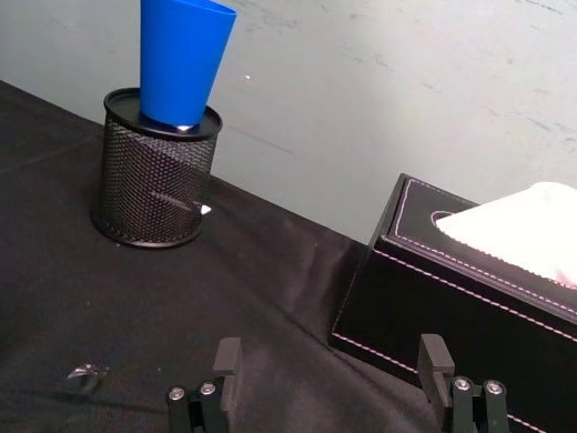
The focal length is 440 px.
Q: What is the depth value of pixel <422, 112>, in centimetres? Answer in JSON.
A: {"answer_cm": 61.4}
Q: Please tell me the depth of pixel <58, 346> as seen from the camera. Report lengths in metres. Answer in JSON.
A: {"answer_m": 0.246}
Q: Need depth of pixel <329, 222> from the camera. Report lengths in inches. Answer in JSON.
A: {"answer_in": 29.2}
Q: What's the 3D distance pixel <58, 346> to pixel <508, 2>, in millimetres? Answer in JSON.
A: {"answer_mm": 594}
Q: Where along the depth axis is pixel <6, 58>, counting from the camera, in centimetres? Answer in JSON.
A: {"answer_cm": 86.0}
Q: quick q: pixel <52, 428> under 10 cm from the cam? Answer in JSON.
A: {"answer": false}
